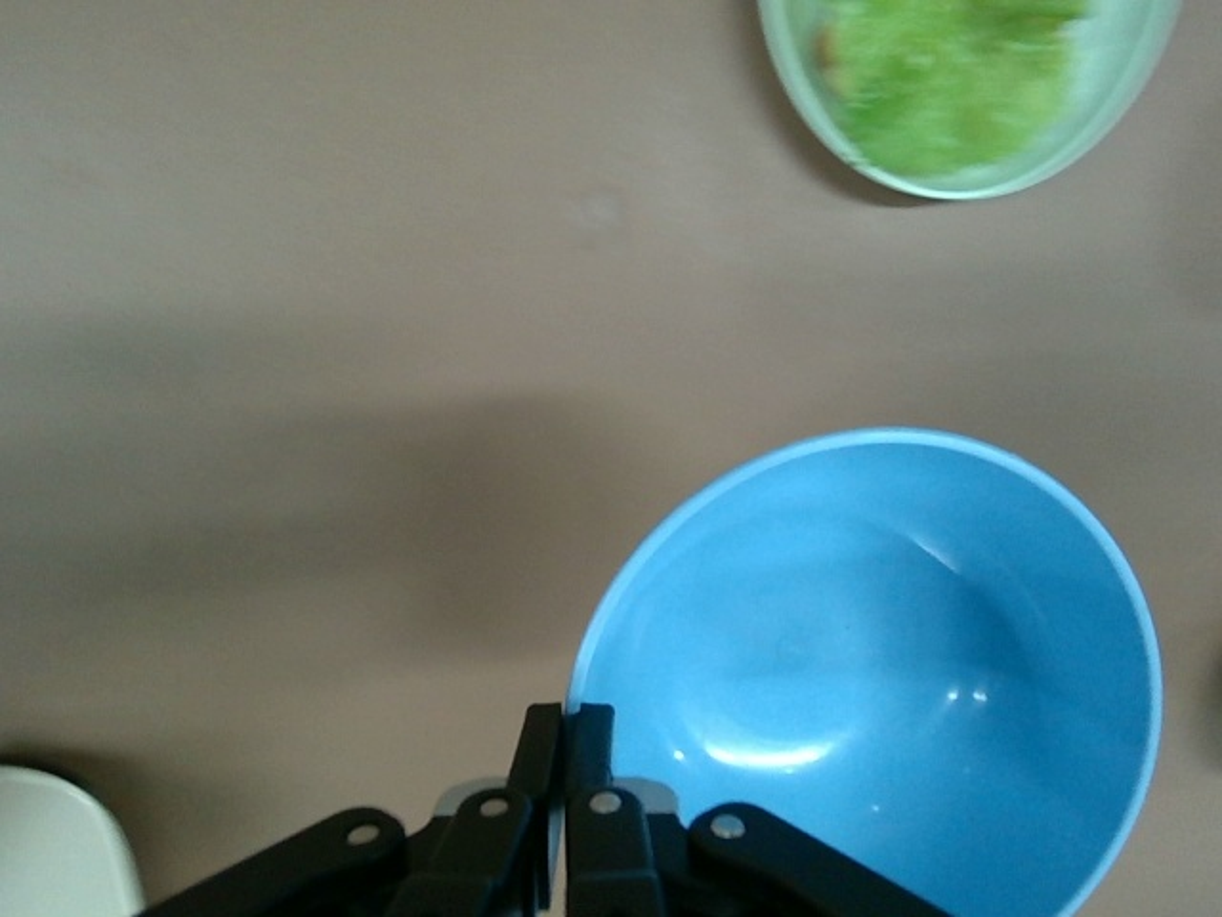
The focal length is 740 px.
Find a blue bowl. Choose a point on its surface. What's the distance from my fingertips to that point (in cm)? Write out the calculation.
Where the fingertips would meet: pixel (570, 746), depth ~ 16.4 cm
Blue bowl: pixel (884, 640), depth ~ 19.0 cm
Ahead = object depth - fingertip depth = 19.0 - 16.4 = 2.6 cm
Right of the fingertips ~ 8.0 cm
Down from the fingertips ~ -1.7 cm
Straight-line distance = sqrt(ahead**2 + right**2 + down**2) = sqrt(2.6**2 + 8.0**2 + (-1.7)**2) = 8.6 cm
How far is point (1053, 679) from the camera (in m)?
0.170
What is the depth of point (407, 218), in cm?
33.8
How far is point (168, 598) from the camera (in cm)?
36.8
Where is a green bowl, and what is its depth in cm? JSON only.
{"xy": [1121, 37], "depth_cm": 35.5}
